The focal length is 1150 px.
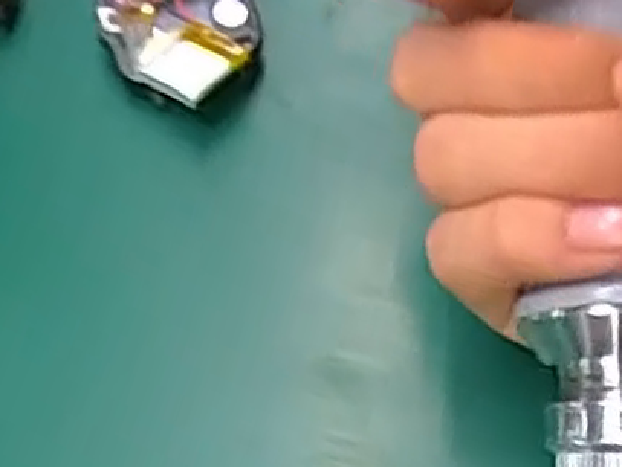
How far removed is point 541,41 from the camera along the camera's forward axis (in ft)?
0.61

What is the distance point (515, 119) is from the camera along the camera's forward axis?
0.19 metres

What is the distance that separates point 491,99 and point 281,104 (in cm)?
10.7

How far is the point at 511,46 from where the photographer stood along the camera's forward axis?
0.618 ft

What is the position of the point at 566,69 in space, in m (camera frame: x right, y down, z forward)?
(0.041, -0.027, 0.183)

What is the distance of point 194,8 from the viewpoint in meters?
0.30

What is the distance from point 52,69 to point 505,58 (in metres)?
0.16

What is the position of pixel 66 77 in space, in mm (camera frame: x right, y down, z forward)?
(-63, -41, 306)

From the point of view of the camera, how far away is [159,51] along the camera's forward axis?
0.29 meters

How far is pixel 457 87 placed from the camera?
195 millimetres

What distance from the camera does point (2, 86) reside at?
307 mm

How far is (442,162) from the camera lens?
198 millimetres

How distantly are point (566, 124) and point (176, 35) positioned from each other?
0.14 meters

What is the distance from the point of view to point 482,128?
0.628 feet

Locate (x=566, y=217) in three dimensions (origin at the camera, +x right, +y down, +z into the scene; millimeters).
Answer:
(41, -3, 183)
